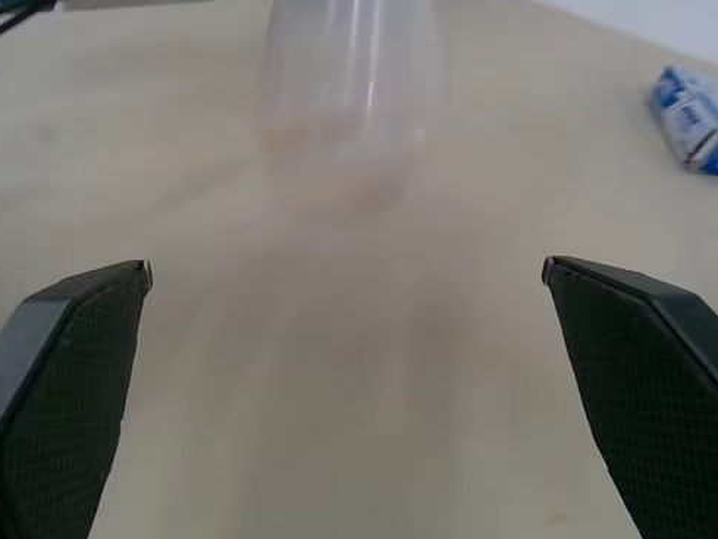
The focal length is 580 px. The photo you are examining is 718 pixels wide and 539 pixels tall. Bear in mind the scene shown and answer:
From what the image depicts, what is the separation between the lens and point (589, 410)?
0.302ft

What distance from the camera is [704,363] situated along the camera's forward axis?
0.220ft

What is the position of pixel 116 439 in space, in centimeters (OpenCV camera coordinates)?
(-3.5, 2.5, 8.2)

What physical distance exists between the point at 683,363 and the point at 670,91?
0.49 m

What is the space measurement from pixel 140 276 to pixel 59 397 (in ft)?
0.12

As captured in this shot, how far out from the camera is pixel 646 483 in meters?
0.08

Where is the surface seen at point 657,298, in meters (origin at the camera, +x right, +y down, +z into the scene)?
(0.038, 0.004, 0.076)

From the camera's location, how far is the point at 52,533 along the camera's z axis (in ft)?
0.21

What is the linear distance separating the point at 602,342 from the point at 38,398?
0.07 meters

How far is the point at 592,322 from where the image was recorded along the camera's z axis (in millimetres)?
90

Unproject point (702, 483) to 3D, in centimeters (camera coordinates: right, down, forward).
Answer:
(3.8, 2.4, 6.7)

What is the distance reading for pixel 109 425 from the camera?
0.08 m

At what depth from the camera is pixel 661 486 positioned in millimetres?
74

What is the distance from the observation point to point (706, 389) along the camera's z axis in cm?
6.6

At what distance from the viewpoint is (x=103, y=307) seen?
0.08 meters

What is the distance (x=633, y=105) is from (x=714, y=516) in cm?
53.3
